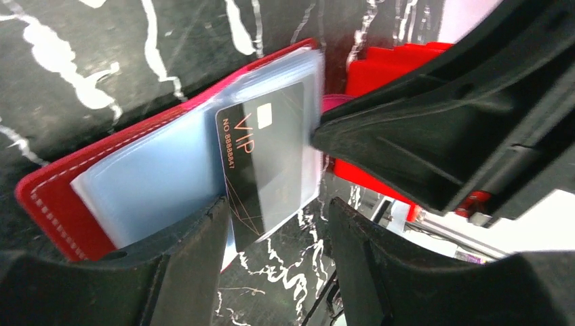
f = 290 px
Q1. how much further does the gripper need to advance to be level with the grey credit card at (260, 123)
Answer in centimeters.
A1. 2.1 cm.

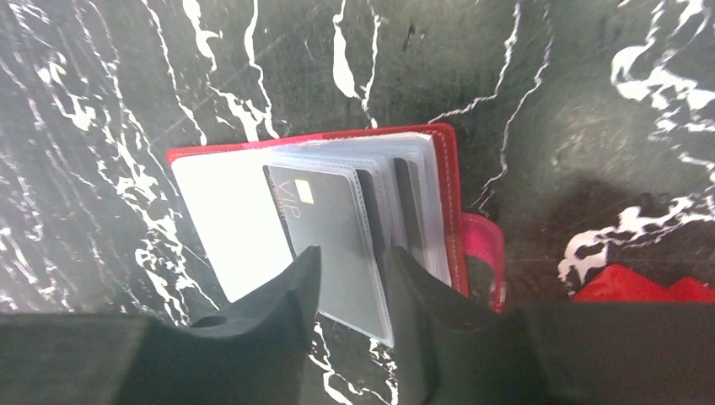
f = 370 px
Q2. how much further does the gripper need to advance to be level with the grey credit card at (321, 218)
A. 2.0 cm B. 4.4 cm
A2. A

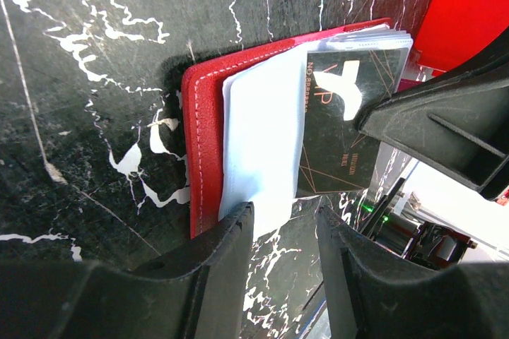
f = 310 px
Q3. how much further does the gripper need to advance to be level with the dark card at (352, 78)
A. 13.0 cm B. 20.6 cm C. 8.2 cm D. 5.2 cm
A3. D

